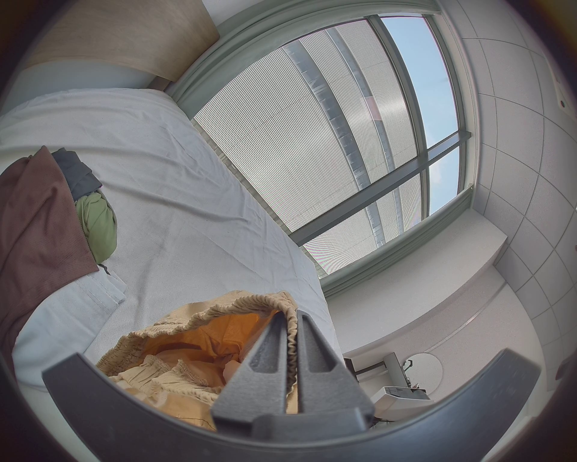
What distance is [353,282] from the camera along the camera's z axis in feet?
6.124

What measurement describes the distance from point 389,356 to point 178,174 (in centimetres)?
276.5

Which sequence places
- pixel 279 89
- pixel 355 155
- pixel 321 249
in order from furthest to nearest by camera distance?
pixel 321 249
pixel 355 155
pixel 279 89

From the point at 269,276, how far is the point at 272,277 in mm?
26

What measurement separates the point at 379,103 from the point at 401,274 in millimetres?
1952

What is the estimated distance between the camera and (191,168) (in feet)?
1.888

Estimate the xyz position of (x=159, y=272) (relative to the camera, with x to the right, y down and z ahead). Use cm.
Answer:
(-28.6, 9.0, 27.8)

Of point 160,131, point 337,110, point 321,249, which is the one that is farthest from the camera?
point 321,249

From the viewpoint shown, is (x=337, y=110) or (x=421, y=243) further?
(x=421, y=243)

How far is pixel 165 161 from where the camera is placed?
0.440 meters

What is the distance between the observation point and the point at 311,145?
43.65 inches

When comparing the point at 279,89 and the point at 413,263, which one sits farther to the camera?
the point at 413,263

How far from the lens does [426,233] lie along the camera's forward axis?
5.403 ft

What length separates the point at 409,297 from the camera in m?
1.520

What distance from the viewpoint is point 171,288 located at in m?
0.286

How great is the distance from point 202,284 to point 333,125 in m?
1.299

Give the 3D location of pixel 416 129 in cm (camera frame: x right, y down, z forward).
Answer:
(123.5, -98.8, 106.8)

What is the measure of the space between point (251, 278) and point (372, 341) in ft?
5.981

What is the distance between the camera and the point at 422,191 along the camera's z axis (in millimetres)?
1478

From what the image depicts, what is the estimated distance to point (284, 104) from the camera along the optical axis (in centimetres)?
90.2

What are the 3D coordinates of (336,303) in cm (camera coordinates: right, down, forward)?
(66.1, 99.5, 198.3)

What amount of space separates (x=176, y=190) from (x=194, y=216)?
0.359 ft

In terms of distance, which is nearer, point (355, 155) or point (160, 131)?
point (160, 131)
